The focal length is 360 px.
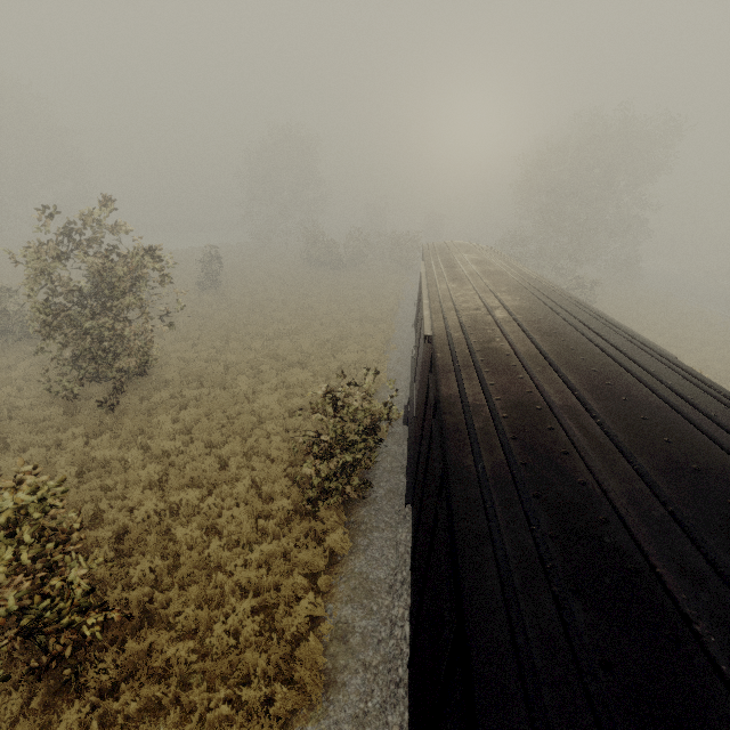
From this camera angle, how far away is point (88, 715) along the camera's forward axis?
220 inches

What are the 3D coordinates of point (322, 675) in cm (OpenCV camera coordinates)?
(-66, 476, 559)

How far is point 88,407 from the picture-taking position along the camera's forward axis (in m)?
12.8

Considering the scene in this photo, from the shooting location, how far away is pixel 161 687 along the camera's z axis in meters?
5.66

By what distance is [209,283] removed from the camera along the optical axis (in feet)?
89.1

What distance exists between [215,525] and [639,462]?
893 cm

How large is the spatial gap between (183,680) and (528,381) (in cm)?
725

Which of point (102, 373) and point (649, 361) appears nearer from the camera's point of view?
point (649, 361)

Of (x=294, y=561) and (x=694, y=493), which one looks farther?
(x=294, y=561)

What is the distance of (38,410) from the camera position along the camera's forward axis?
12438mm

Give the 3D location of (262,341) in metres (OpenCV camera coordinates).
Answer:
(-5.38, -1.23, 19.23)

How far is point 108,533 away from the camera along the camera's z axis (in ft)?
25.9

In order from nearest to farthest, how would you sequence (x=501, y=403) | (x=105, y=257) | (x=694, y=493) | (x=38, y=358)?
(x=694, y=493), (x=501, y=403), (x=105, y=257), (x=38, y=358)

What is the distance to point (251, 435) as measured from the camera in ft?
39.3

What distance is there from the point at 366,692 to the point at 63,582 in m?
4.85

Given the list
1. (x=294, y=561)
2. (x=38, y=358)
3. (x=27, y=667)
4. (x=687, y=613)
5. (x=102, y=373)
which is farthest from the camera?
(x=38, y=358)

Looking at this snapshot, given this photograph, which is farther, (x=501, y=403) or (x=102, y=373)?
(x=102, y=373)

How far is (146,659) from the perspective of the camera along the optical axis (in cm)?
614

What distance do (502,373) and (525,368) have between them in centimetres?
28

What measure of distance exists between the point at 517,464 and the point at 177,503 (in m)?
9.13
